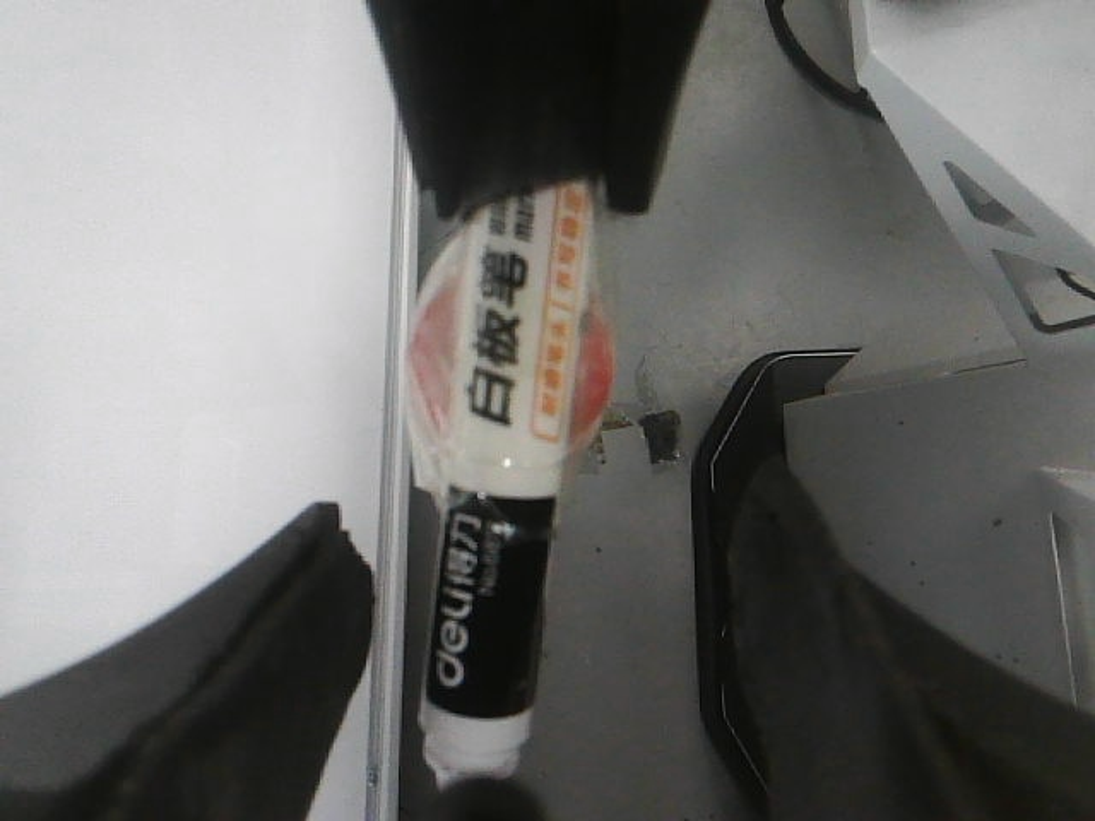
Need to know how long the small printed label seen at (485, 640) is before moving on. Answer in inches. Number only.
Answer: 1.0
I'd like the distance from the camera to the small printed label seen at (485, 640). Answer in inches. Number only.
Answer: 4.0
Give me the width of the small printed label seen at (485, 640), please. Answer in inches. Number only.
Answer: 0.5
